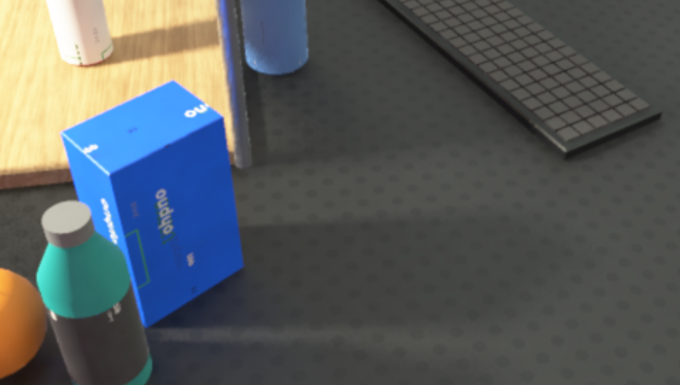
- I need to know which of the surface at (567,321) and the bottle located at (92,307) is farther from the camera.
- the surface at (567,321)
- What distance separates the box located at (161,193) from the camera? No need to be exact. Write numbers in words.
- sixty-seven centimetres
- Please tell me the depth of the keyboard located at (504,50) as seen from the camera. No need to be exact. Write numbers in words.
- ninety-nine centimetres
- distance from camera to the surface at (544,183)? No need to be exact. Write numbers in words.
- eighty-five centimetres
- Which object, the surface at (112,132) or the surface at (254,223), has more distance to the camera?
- the surface at (254,223)
